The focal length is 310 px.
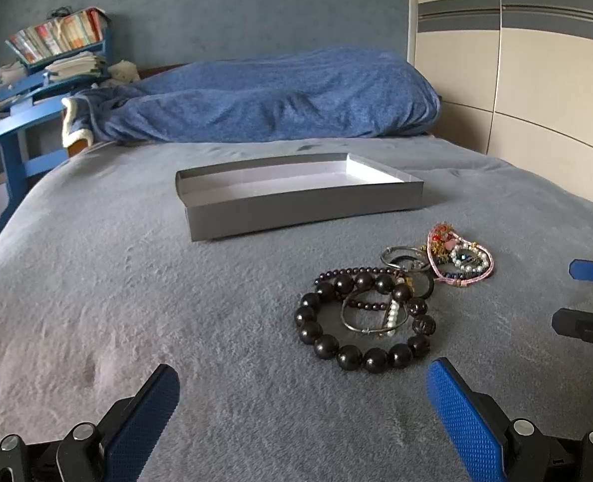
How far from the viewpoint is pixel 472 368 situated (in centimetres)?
15.0

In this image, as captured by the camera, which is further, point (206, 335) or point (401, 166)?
point (401, 166)

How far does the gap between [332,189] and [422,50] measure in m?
2.083

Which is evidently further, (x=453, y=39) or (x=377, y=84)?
(x=453, y=39)

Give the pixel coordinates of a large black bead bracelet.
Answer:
[361,322]

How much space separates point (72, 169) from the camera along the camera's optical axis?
55.5 centimetres

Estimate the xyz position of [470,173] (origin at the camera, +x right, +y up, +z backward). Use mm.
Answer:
(400, 169, -623)

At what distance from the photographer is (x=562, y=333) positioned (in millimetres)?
138

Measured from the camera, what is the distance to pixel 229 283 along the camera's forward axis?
0.234 metres

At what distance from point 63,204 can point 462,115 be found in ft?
6.255

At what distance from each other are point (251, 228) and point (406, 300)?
16.8 cm

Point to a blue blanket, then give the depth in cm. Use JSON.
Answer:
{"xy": [254, 100], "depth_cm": 97.7}

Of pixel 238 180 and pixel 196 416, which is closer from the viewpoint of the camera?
pixel 196 416

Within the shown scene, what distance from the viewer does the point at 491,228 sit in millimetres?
343

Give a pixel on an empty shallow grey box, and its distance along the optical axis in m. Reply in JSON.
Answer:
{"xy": [299, 202], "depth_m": 0.310}

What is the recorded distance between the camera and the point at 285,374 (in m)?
0.154

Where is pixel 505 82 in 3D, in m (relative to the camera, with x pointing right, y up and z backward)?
(1.054, 0.862, -1.158)

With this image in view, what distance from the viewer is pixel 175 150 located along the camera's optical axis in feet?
2.538

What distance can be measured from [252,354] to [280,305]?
0.160 ft

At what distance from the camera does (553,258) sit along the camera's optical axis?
0.916ft
